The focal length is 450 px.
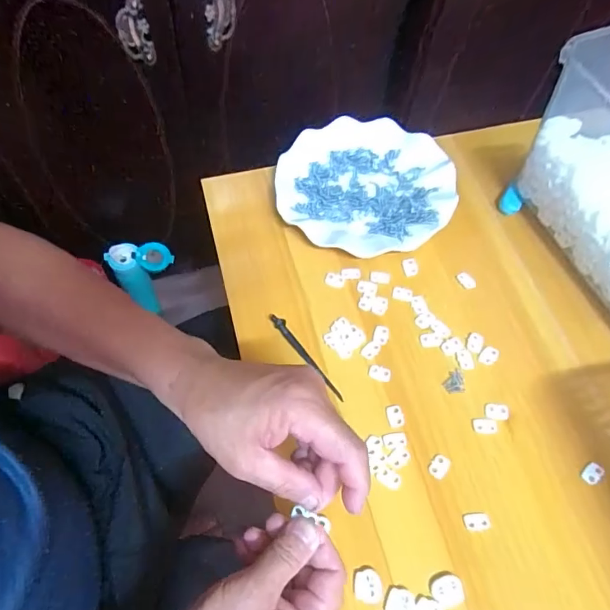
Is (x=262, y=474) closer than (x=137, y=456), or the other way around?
(x=262, y=474)

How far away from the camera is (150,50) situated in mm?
631

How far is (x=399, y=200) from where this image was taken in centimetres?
51.9

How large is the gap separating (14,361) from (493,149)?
0.58m

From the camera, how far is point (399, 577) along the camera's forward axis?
0.32 metres

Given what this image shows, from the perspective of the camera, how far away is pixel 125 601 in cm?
34.8

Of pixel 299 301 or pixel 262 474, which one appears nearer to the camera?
pixel 262 474

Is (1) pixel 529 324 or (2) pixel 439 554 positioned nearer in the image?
(2) pixel 439 554

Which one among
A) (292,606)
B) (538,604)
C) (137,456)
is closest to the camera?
(292,606)

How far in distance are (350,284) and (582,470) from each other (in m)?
0.26

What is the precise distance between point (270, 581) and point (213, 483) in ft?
0.76

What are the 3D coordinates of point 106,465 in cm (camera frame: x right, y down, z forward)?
(-20.6, 16.7, 41.6)

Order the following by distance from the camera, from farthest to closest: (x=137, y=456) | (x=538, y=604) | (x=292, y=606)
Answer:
(x=137, y=456)
(x=538, y=604)
(x=292, y=606)

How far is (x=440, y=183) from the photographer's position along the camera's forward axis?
0.52 m

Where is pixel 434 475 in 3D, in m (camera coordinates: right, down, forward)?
(0.105, 0.144, 0.369)

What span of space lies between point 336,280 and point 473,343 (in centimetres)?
14.2

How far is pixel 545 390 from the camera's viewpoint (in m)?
0.42

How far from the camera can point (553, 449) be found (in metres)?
0.39

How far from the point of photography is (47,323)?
12.39 inches

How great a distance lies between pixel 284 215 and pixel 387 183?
0.13 m

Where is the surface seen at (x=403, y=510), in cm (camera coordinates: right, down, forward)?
(7.8, 16.8, 35.1)

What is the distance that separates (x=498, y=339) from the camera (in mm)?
443

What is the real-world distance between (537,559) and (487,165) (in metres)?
0.41
